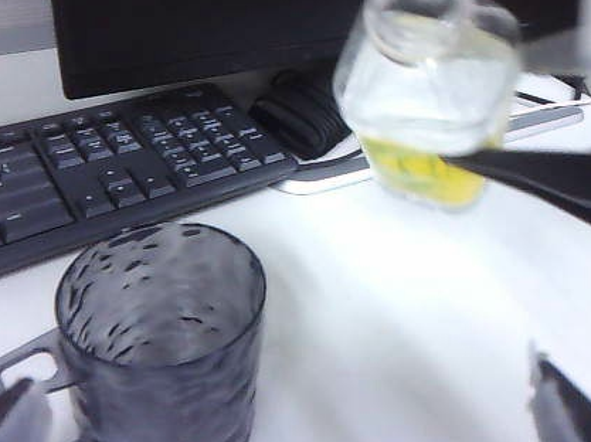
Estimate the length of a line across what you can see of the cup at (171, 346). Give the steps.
Actual size ≈ 8.2 cm
Edge pixels: (21, 346), (258, 346)
Apparent size = 258 - 21 = 237 px
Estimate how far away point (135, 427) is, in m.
0.228
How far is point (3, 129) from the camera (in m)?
0.442
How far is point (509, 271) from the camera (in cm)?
41.2
